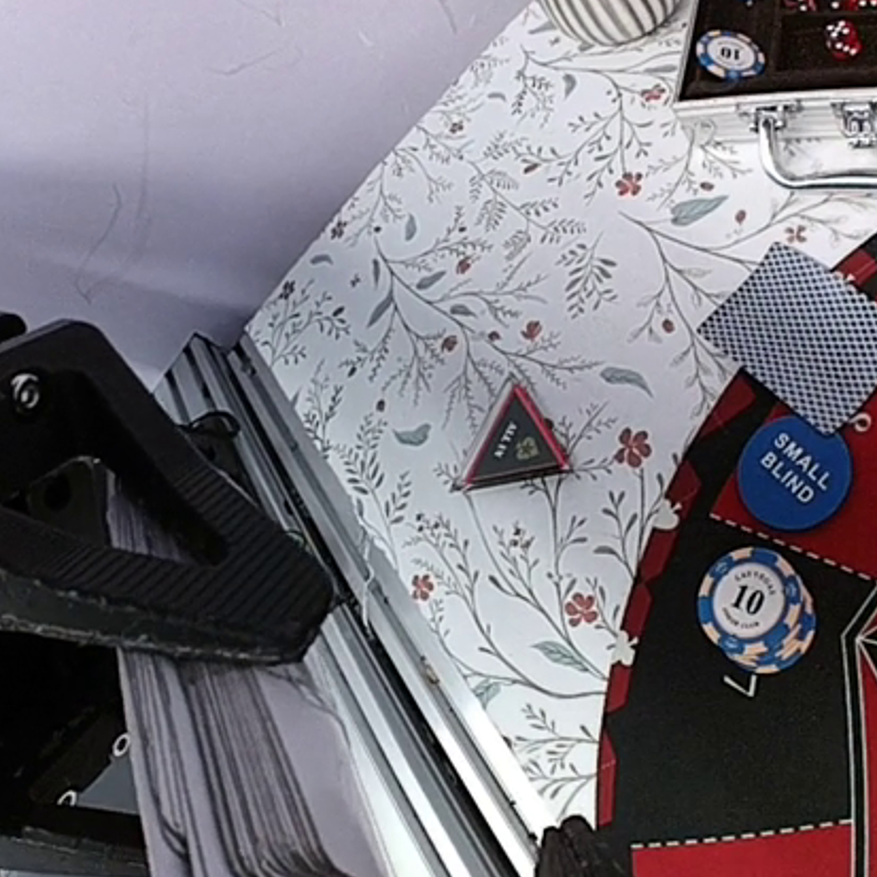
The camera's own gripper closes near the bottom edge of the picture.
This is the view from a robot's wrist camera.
How far left or right of the fingertips is the chip located at <727, 56> in millimetres?

right 186

How far left or right of the fingertips is the black triangular marker located at <521, 449> in millimetres?

right 62

Teleop check: in the wrist view, should I jog up or down to line up with the chip located at <727, 56>, and how far in millimetres?

up 163

The chip located at <727, 56> — how far ahead of the fingertips along the approach axis in millimetres? Number only.

334

